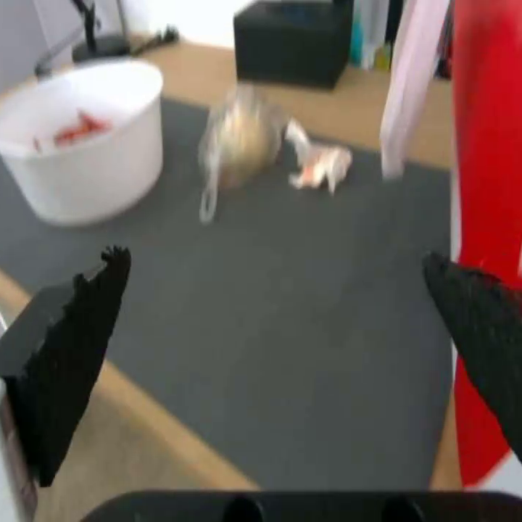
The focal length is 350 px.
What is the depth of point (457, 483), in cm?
24.8
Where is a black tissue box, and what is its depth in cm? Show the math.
Location: (288, 42)
Edge pixels: (235, 44), (349, 44)
Span in the image = 349 - 235 = 114 px
Physical span ≈ 22.3 cm
Distance from the camera = focal length · physical span / span in the image = 350 · 22.3 / 114 = 68.5 cm
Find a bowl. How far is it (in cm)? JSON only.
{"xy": [83, 182], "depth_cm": 41.7}
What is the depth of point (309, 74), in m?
0.67
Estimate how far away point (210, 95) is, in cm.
68.9
